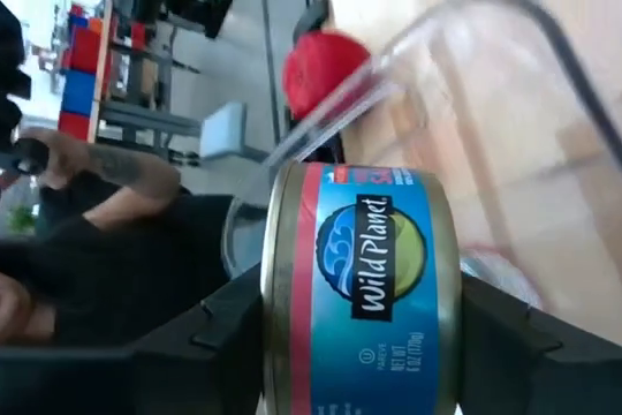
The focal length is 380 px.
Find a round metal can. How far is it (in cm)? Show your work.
Position in the image: (363, 283)
Edge pixels: (262, 289), (460, 289)
Apparent span = 460 − 262 = 198 px
Physical span ≈ 4.3 cm
Depth = focal length × physical span / apparent span = 380 × 4.3 / 198 = 8.3 cm
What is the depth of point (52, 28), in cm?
303.3
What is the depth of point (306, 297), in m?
0.08
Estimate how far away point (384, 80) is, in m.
0.27
